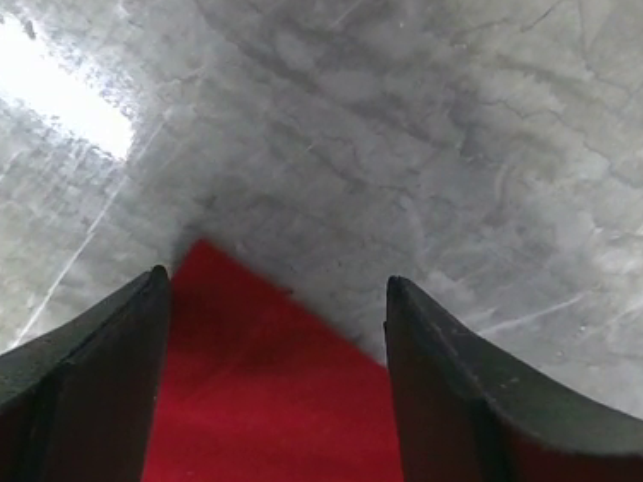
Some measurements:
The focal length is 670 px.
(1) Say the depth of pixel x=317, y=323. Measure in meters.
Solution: 0.168 m
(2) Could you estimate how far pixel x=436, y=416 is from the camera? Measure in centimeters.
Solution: 9.7 cm
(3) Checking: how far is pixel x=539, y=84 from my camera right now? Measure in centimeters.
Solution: 14.6 cm
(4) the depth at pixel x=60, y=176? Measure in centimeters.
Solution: 14.7 cm
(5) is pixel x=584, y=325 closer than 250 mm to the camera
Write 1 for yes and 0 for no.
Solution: 1
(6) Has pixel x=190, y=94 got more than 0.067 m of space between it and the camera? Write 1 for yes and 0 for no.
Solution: 1
